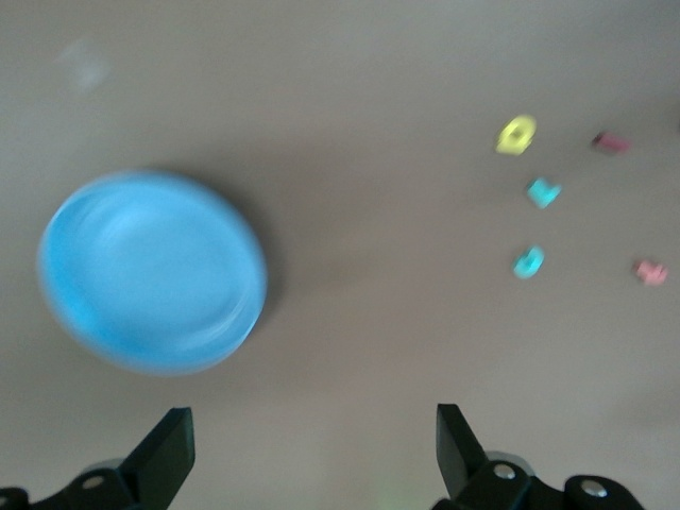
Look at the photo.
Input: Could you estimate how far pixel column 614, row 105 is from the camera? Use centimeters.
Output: approximately 35.2cm
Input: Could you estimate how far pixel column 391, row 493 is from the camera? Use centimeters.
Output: approximately 53.9cm
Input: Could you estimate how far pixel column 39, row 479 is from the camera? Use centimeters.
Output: approximately 50.7cm
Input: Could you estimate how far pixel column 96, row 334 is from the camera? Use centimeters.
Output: approximately 40.2cm
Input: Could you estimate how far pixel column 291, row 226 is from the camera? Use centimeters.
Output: approximately 38.6cm
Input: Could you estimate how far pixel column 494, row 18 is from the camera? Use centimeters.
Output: approximately 32.1cm
